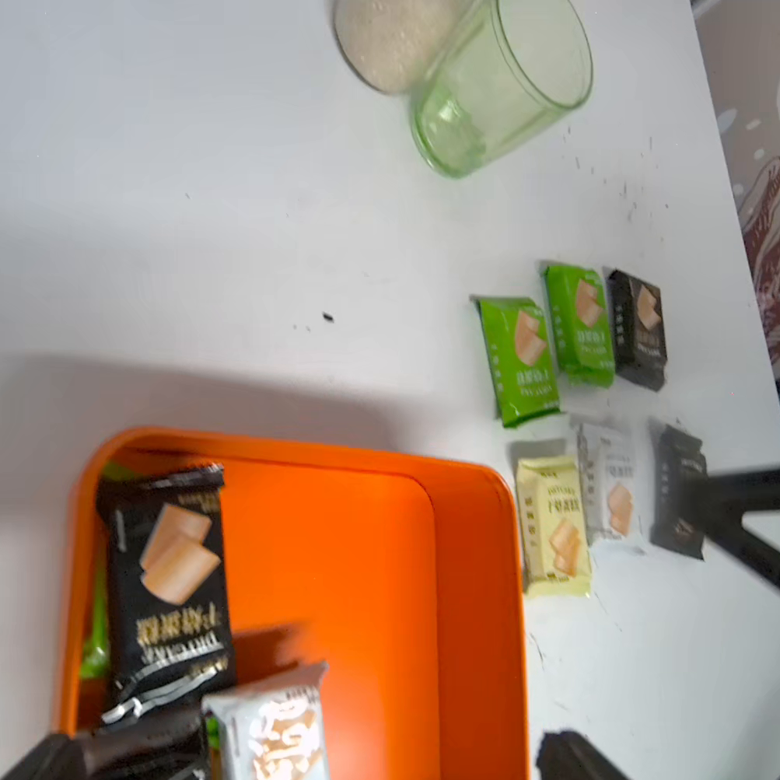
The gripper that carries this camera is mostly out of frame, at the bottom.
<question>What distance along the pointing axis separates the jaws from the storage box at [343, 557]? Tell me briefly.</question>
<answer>Around 148 millimeters forward.</answer>
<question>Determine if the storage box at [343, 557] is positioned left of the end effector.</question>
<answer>No.</answer>
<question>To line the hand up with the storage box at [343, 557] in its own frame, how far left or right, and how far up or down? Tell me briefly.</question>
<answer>The gripper should go 13 millimeters right and 71 millimeters down.</answer>
